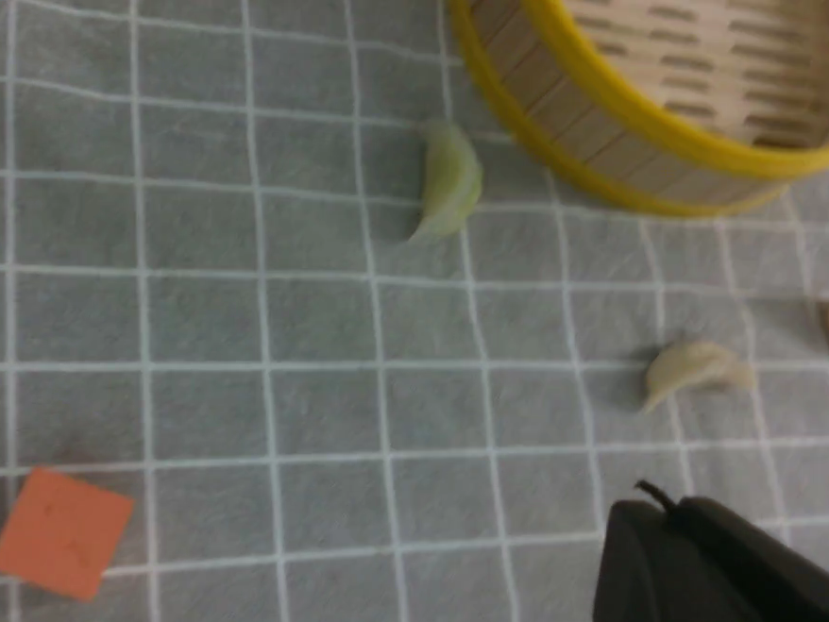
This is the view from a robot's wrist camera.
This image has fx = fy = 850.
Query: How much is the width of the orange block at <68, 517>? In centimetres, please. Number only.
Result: 3.4
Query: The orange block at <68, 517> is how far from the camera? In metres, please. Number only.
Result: 0.273
